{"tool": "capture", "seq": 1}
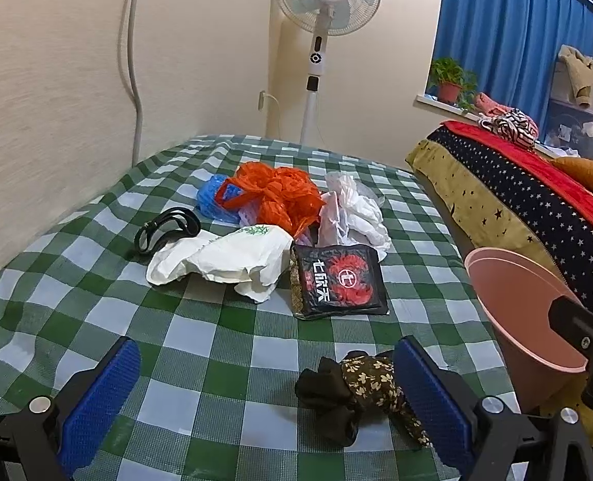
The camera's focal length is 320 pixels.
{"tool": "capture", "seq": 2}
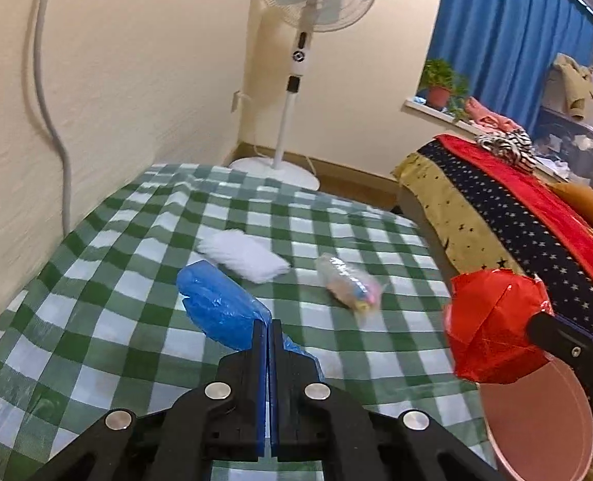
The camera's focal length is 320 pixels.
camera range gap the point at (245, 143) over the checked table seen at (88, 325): 128.9cm
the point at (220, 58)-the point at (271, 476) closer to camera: the point at (271, 476)
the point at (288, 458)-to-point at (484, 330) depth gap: 10.0cm
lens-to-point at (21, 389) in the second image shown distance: 14.0cm
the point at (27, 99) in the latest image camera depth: 17.7cm
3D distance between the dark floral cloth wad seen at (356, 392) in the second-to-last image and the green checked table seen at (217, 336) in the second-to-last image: 10.7cm
